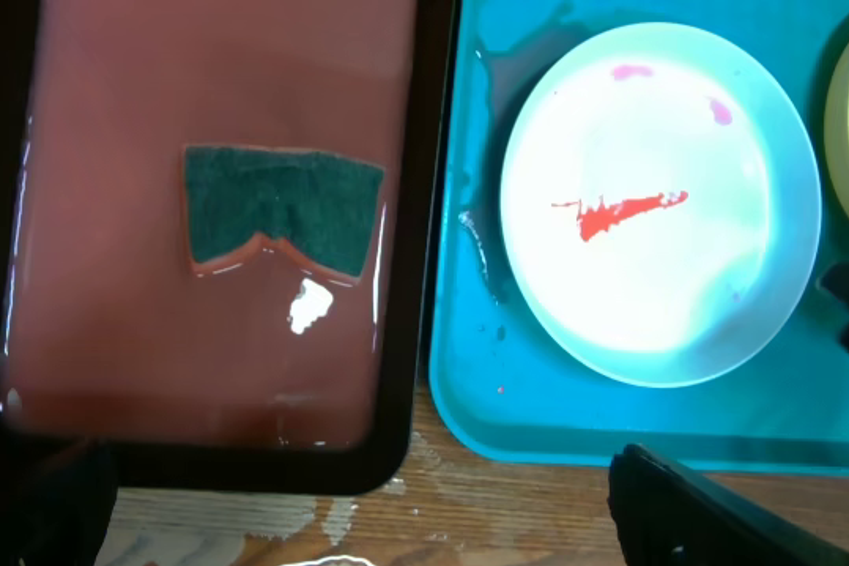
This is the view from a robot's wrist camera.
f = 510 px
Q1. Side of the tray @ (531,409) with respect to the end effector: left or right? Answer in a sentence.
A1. Aligning the TCP with the tray @ (531,409) requires a shift to the right.

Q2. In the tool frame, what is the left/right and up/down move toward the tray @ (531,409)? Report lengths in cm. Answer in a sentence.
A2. In the end effector's frame, pointing the fingers straight at the tray @ (531,409) calls for a shift of 8.9 cm to the right and 10.6 cm down.

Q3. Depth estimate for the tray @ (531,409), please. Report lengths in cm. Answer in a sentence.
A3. The depth of the tray @ (531,409) is 27.1 cm.

